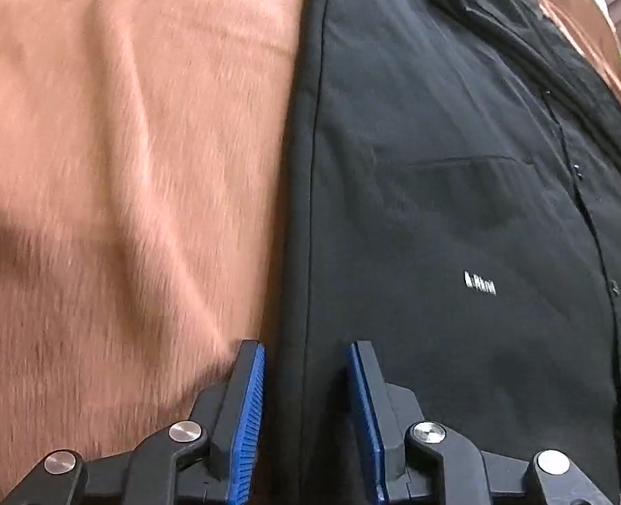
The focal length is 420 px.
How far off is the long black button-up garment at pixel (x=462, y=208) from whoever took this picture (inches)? 7.4 in.
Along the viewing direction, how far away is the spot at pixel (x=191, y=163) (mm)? 139 mm.
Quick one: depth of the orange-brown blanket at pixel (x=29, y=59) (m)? 0.116 m.
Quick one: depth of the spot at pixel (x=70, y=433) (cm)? 9.2 cm.
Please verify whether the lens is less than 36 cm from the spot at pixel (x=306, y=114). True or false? True.
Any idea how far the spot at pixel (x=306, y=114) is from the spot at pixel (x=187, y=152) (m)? 0.051 m.
